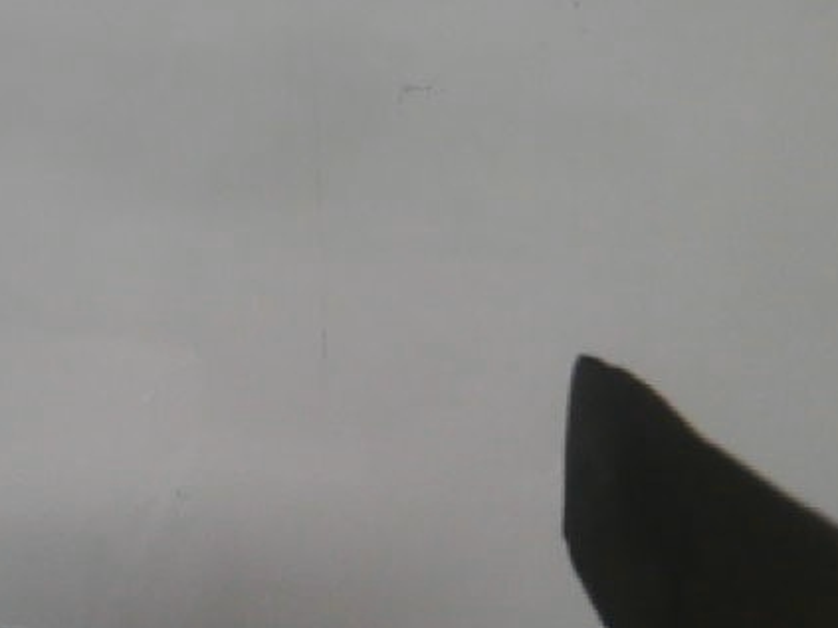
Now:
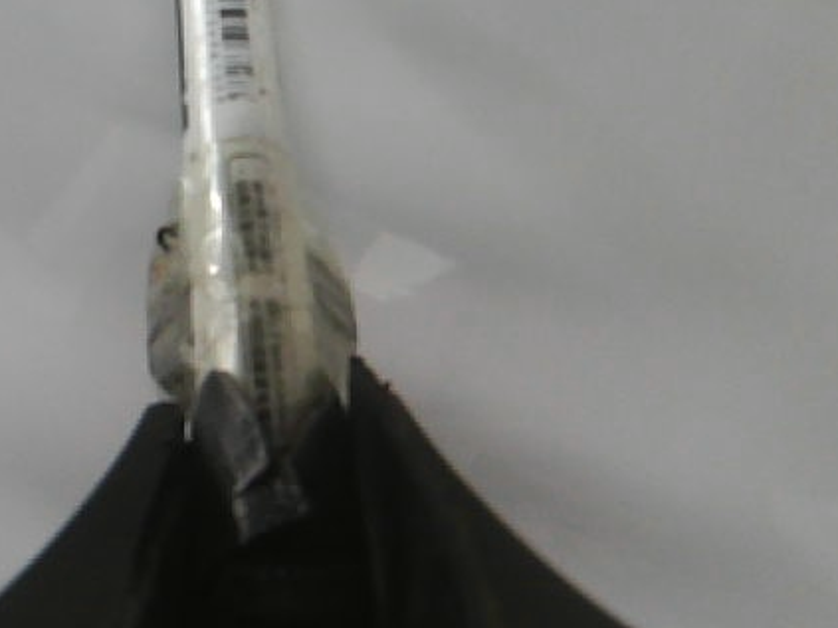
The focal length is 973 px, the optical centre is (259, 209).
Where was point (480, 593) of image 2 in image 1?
on the gripper
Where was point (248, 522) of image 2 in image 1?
on the gripper
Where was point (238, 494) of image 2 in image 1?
on the gripper
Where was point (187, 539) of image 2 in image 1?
on the gripper
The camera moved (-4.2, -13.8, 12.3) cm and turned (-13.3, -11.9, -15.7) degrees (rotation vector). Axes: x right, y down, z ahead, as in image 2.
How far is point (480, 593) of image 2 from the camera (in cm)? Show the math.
Match in image 1: it moves with the camera, so can't triangulate
Depth ≈ 7.3 cm
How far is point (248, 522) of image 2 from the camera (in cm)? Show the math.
Match in image 1: it moves with the camera, so can't triangulate
Depth ≈ 8.7 cm
